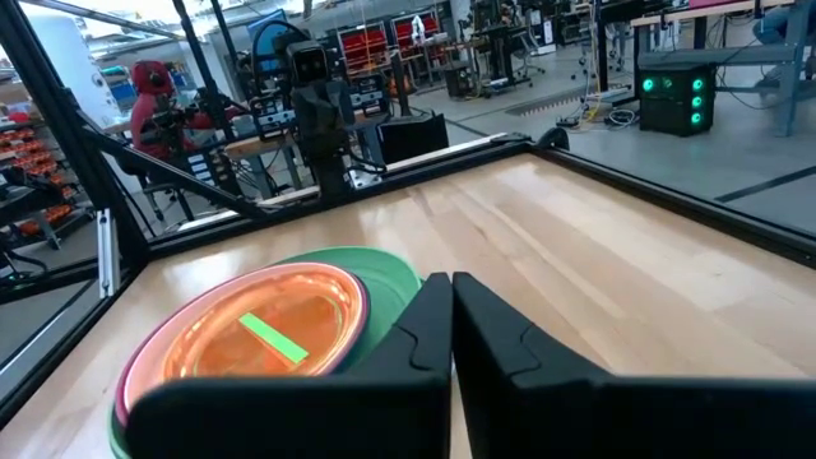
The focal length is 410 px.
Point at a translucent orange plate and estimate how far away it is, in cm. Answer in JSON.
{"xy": [276, 324], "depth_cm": 35.0}
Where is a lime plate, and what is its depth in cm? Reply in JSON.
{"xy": [392, 281], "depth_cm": 38.0}
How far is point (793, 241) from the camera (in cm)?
34.8
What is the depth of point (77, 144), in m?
0.675
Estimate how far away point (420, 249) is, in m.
0.514
